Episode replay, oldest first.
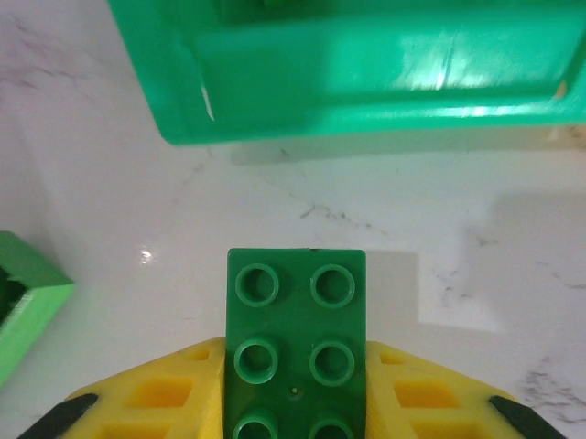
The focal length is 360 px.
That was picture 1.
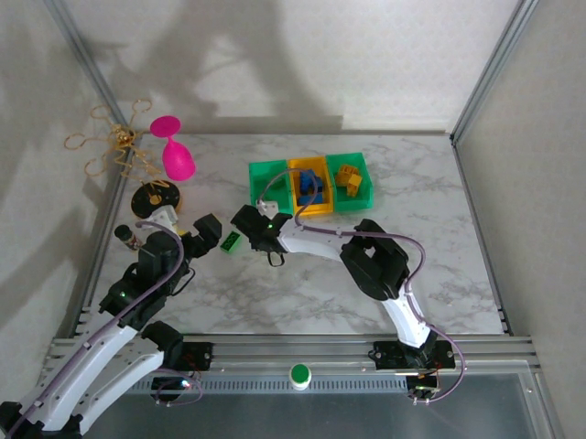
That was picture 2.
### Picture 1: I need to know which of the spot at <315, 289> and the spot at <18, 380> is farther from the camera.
That's the spot at <18, 380>.

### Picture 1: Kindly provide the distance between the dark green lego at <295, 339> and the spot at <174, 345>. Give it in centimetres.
Around 6.2 cm, point to point.

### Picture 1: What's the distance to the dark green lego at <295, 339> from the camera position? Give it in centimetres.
7.9 cm, roughly.

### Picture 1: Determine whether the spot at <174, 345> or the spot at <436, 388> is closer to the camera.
The spot at <436, 388> is nearer.

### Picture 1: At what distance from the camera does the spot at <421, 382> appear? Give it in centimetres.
I'd say 7.0 cm.

